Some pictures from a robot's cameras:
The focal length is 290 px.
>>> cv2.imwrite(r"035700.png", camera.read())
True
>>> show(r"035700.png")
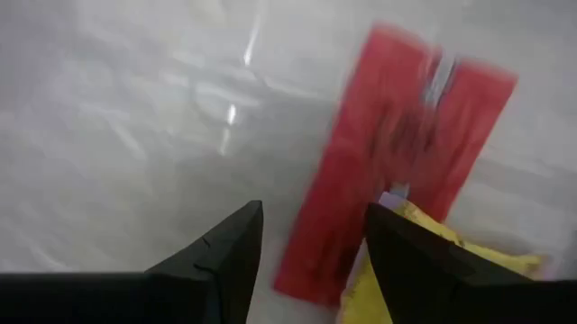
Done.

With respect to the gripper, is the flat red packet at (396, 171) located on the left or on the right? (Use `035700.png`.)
In the photo, the flat red packet at (396, 171) is found to the right of the gripper.
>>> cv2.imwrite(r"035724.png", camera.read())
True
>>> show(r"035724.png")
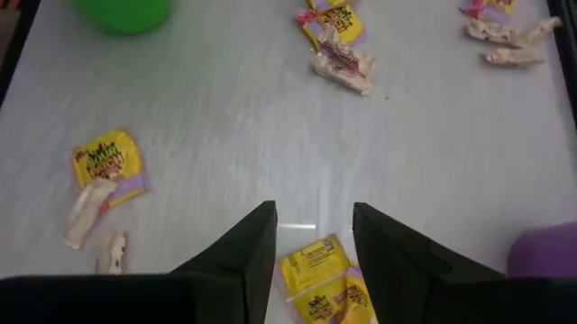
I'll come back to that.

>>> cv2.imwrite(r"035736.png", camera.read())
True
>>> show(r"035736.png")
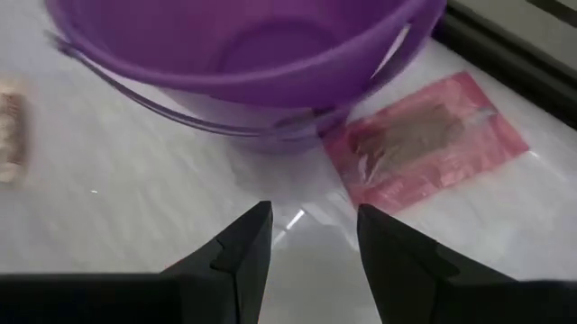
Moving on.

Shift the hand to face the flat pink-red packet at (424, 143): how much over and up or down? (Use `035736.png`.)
To point right at the flat pink-red packet at (424, 143), I need to shift 0.074 meters to the right and 0.003 meters up.
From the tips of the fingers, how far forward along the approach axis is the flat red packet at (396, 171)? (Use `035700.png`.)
Counting only the direction the gripper points, the flat red packet at (396, 171) is ahead of the jaw tips by 0.011 meters.
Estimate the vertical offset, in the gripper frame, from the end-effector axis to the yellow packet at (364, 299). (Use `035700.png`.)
The gripper's vertical error to the yellow packet at (364, 299), expressed in its own frame, is 0.032 meters down.
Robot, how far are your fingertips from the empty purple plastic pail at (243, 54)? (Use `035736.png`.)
Distance from the fingertips to the empty purple plastic pail at (243, 54): 0.149 meters.
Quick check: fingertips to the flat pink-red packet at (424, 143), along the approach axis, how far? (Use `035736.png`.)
The fingertips would draw even with the flat pink-red packet at (424, 143) after a forward move of 0.081 meters.
